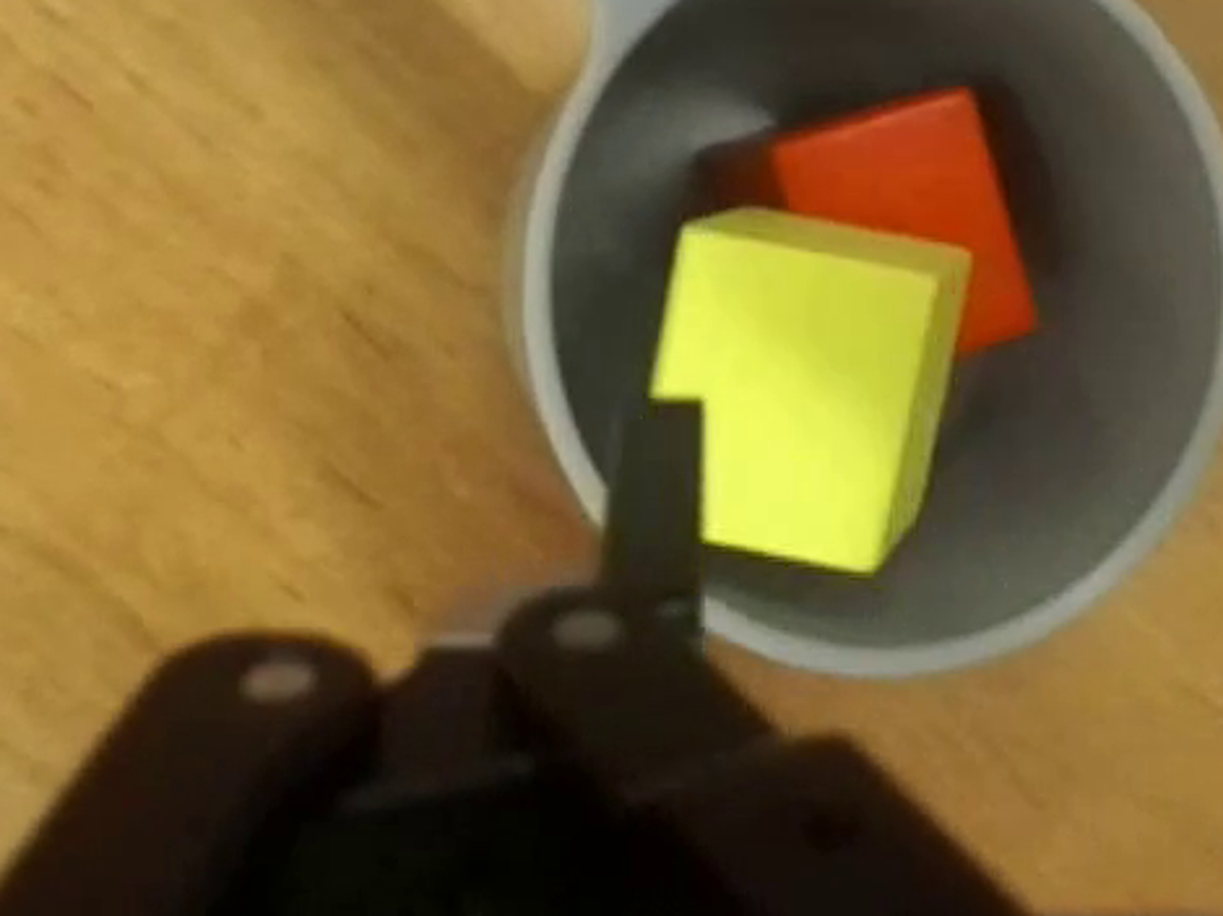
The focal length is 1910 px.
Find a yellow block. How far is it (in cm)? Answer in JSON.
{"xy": [815, 303], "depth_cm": 22.0}
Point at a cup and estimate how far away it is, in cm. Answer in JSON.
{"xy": [792, 9], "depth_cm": 23.9}
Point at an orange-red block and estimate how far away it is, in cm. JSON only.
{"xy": [883, 173], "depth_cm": 23.9}
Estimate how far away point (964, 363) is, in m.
0.273
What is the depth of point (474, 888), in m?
0.116
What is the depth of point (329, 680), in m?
0.114
